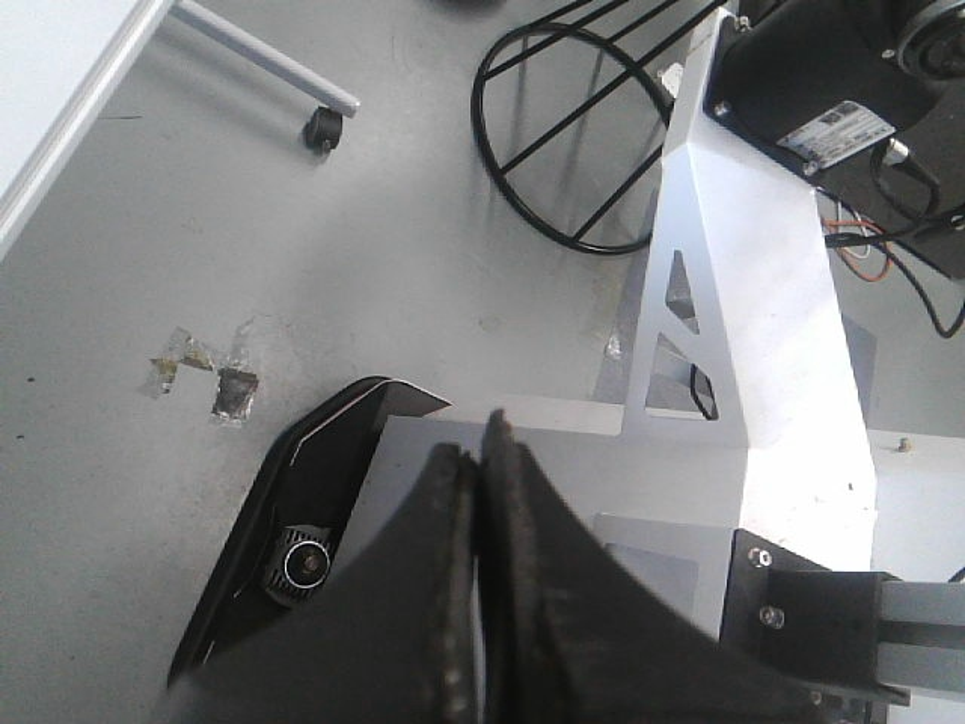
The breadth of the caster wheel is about 5.1 centimetres.
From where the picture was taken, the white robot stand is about 44.2 centimetres away.
